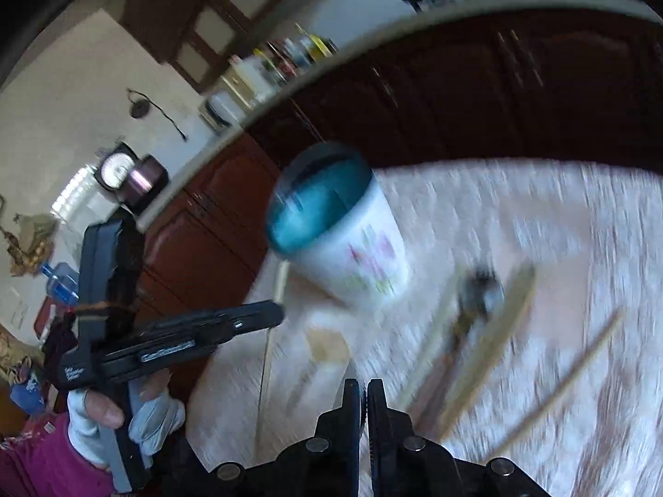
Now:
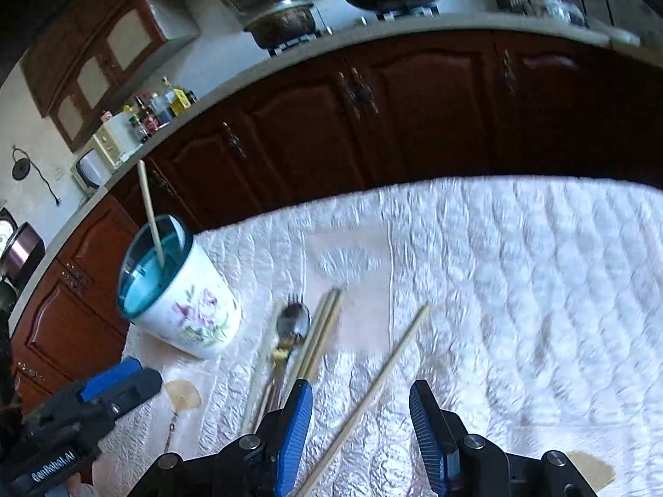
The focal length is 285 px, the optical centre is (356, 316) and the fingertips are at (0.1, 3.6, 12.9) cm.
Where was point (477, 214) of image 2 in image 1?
out of view
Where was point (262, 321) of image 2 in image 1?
[439, 282]
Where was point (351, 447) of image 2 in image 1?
[523, 448]
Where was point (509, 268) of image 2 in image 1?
out of view
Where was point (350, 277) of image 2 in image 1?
[546, 255]
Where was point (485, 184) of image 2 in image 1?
out of view
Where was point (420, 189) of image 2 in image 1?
[622, 178]
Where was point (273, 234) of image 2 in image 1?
[460, 186]
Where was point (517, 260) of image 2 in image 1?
out of view
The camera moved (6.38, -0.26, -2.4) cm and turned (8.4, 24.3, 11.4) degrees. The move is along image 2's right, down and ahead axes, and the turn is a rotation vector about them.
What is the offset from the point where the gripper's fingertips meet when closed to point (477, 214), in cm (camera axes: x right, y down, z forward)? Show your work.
In image 1: out of view, so can't triangulate
Estimated depth ≈ 24.2 cm
Right of the camera ≈ 11.6 cm
Down from the camera ≈ -9.8 cm
Offset = (right, down, depth) - fingertips = (11.6, -9.8, 24.2) - (0.1, 3.6, 12.9) = (11.5, -13.4, 11.3) cm
Between the fingers? no
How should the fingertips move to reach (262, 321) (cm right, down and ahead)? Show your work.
In image 1: (439, 282)
Lens distortion: too large to triangulate
Estimated depth ≈ 30.6 cm
Right of the camera ≈ -10.5 cm
Down from the camera ≈ 0.5 cm
Offset = (right, down, depth) - fingertips = (-10.5, 0.5, 30.6) - (0.1, 3.6, 12.9) = (-10.6, -3.1, 17.7) cm
Between the fingers? no
